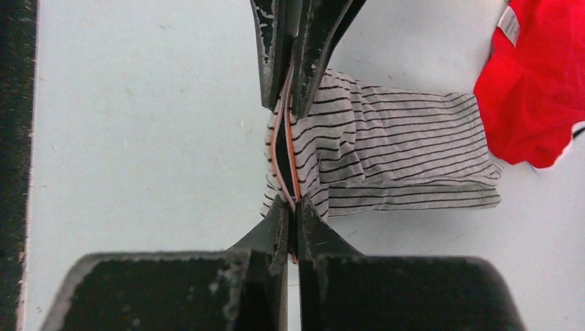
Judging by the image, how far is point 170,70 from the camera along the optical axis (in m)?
0.16

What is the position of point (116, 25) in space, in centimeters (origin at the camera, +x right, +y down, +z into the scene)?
(-8.8, -6.9, 14.4)

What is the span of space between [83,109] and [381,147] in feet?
0.59

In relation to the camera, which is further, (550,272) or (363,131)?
(550,272)

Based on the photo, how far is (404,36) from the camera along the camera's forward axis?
0.817 ft

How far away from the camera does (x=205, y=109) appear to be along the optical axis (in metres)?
0.17

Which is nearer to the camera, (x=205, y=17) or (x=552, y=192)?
(x=205, y=17)

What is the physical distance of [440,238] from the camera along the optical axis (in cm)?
27.2

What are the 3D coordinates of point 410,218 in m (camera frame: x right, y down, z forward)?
(0.099, 0.044, 0.252)

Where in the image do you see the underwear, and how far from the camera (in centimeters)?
(408, 152), 22.6 centimeters

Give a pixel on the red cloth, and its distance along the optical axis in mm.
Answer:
(531, 90), 300 mm

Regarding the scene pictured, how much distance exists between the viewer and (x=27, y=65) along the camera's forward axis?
140 mm

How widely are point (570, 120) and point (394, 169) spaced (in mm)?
274

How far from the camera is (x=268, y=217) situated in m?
0.11

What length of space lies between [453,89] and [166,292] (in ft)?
1.03

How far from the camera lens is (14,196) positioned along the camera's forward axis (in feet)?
0.45

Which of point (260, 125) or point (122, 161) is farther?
point (260, 125)

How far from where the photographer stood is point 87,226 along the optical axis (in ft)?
0.45

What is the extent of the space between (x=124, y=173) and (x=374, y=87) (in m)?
0.18
